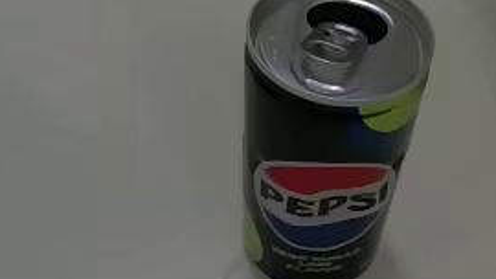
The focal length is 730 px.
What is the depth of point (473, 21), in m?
0.364
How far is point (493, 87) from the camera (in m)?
0.336
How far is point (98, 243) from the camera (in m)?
0.264
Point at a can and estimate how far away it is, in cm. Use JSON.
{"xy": [331, 92], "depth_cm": 18.5}
